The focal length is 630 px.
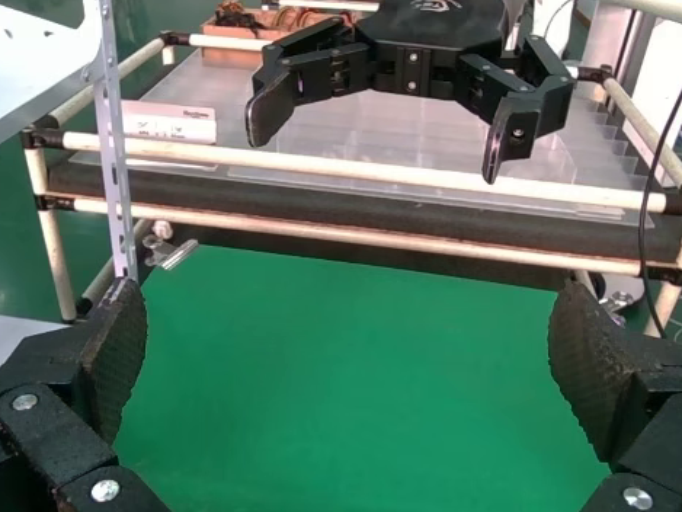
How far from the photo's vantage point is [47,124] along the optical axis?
1082mm

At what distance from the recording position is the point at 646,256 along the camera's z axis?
3.344 ft

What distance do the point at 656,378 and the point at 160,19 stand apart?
14.406 feet

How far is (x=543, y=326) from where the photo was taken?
0.79 metres

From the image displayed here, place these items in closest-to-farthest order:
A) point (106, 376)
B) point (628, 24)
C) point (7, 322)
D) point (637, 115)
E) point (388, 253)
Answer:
point (106, 376) < point (7, 322) < point (388, 253) < point (637, 115) < point (628, 24)

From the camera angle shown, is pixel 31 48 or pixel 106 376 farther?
pixel 31 48

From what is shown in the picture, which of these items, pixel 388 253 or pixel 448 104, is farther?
pixel 448 104

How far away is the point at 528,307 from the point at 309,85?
0.58 meters

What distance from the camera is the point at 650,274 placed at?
1032 millimetres

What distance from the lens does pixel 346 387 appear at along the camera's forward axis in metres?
0.68

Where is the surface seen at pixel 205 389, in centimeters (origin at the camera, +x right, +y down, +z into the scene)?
(-14.2, 14.0, 65.5)

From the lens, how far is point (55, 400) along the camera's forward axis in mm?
104

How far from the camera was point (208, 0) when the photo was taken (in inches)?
178.62

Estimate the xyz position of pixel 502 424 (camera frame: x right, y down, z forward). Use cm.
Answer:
(16.4, 17.2, 65.1)

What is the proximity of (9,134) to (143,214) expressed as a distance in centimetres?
61.7

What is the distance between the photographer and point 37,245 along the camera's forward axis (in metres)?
2.29

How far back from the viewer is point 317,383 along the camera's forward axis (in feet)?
2.22

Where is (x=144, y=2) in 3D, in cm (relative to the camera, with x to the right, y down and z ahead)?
(-137.5, -177.2, 438.1)

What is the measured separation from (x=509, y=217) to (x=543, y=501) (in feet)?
1.82

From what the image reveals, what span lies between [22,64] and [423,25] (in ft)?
1.39

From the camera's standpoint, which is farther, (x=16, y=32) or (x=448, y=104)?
(x=448, y=104)

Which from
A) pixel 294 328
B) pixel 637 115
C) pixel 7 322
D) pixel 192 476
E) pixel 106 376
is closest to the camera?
pixel 106 376

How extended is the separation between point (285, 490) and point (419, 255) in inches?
23.44
